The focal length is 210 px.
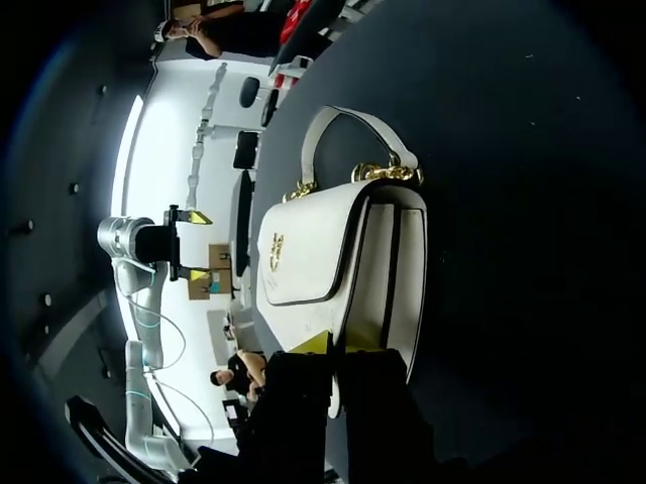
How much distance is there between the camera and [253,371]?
1.827m

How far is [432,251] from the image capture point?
0.372 ft

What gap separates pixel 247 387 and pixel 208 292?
4.269 feet

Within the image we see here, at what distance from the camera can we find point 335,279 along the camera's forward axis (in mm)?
102

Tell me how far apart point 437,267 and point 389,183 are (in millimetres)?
54

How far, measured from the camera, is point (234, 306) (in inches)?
99.81

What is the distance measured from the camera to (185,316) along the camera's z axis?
92.70 inches

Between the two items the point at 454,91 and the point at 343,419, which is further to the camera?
the point at 343,419

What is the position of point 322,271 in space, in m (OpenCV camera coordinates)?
(-0.006, 0.011, 0.110)

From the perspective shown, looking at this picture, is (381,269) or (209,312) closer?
(381,269)

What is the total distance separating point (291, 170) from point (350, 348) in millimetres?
309

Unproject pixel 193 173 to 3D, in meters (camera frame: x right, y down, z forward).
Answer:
(-1.313, -0.707, 1.574)

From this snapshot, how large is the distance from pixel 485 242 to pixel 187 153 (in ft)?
9.289

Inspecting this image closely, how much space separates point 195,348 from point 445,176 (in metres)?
3.601

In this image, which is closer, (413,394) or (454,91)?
(454,91)

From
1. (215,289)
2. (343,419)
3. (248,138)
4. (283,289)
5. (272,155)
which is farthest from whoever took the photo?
(215,289)

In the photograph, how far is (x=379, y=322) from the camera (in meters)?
0.107

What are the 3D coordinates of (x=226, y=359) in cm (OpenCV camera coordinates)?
(-175.7, 178.0, 281.5)

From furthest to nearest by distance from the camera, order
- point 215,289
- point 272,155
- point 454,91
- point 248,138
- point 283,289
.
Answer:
1. point 215,289
2. point 248,138
3. point 272,155
4. point 283,289
5. point 454,91

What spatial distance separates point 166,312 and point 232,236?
192.0cm

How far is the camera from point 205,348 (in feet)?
8.514

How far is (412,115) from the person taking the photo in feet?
0.390

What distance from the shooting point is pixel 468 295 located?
0.091 meters
